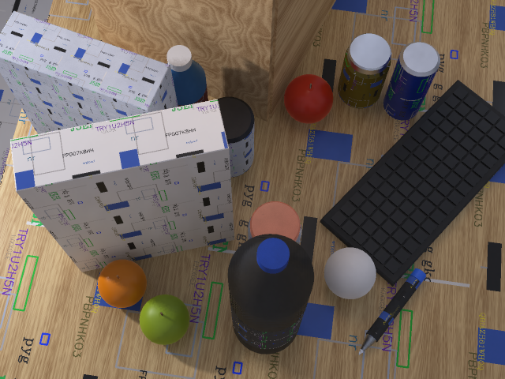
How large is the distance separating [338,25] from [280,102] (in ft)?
0.522

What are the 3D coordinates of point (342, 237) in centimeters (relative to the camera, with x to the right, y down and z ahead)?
(12.0, 6.4, 100.0)

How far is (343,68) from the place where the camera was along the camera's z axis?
1.025 m

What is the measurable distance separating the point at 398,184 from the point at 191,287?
31.5 centimetres

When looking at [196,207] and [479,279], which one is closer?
[196,207]

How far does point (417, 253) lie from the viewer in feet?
3.255

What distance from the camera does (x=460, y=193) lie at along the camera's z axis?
102.2 centimetres

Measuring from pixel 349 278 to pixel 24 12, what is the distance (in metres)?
1.474

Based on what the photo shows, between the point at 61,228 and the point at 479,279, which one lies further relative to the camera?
the point at 479,279

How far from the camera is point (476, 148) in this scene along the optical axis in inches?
41.12

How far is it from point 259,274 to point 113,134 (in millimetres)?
200

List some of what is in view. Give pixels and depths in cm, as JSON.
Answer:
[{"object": "box", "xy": [130, 184], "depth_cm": 75.9}, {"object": "bottle", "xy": [269, 291], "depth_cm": 71.5}]

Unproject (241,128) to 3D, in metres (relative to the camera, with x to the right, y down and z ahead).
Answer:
(-0.014, -0.077, 0.938)

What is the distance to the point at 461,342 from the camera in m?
0.964

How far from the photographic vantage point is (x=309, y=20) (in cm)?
102.6

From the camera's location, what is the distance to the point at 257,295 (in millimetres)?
722

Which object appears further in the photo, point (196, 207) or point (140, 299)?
point (140, 299)

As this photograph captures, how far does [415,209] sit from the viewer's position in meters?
1.014
